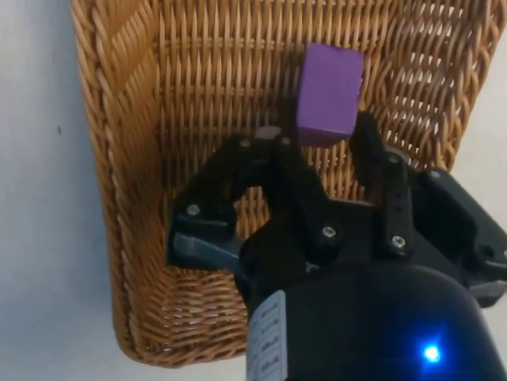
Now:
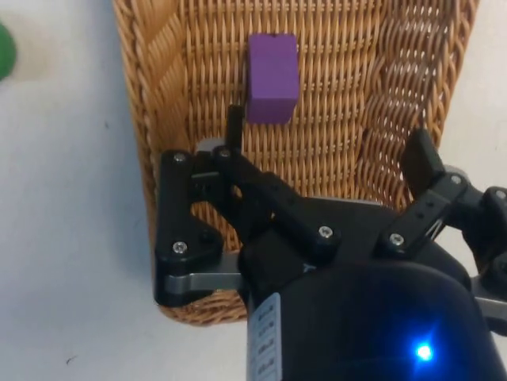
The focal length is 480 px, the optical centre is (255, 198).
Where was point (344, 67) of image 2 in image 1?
hidden
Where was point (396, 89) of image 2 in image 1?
[404, 99]
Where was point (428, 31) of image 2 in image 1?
[447, 35]
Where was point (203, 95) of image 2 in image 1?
[178, 99]
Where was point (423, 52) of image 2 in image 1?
[440, 59]
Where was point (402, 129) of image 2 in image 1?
[409, 146]
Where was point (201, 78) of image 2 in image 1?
[176, 79]
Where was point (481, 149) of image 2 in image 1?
[485, 166]
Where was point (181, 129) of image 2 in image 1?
[151, 139]
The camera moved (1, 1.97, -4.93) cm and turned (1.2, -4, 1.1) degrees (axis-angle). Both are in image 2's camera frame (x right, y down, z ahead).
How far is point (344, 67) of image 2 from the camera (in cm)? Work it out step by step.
Same point in image 1: hidden, so can't triangulate
Estimated depth ≈ 32.9 cm
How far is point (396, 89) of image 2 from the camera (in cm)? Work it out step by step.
Same point in image 1: (404, 99)
Lens distortion: small
With the camera's turn undone = (404, 99) rotated by (-1.2, 4, -1.1) degrees = (439, 104)
Parallax in x = 439 − 396 = 43 px
Pixels from centre = 439 − 255 = 184 px
Depth = (focal length × move right − pixels from centre × move ahead) / parallax = (480 × 1 − 184 × (-4.93)) / 43 = (480 − (-907.12)) / 43 = 1387.12 / 43 = 32.3 cm
